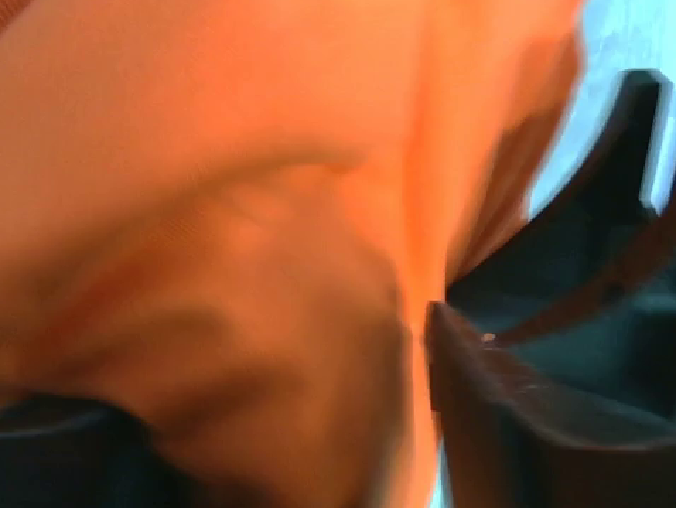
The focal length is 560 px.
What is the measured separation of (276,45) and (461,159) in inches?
2.91

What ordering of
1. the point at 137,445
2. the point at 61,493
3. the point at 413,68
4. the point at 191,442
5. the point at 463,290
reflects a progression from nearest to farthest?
the point at 61,493, the point at 137,445, the point at 191,442, the point at 413,68, the point at 463,290

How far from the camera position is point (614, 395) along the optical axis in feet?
0.53

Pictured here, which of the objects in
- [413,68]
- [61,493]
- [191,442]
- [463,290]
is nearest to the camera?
[61,493]

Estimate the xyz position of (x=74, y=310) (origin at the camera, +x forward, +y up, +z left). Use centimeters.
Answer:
(9.2, -0.9, 4.4)

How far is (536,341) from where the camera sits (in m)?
0.16

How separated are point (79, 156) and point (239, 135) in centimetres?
2.8

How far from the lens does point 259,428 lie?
11.2 cm

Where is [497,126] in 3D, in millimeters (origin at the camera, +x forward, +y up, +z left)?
(169, 39, -49)

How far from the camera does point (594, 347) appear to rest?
15.3 cm

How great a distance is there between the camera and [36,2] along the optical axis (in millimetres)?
86

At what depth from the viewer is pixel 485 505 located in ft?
0.28

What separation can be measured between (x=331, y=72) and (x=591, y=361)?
0.11 m

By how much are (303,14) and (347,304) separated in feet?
0.21

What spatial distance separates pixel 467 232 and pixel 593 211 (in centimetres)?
4.4

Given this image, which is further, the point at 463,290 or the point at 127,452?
the point at 463,290

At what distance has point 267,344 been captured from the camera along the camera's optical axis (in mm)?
112

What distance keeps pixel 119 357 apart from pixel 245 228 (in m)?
0.03

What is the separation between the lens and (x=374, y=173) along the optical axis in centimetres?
13.6

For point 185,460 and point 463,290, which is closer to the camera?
point 185,460

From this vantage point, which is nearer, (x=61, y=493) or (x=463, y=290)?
(x=61, y=493)

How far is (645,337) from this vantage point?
14.8cm

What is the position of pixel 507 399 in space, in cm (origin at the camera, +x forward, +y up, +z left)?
(8.2, -2.2, -2.5)
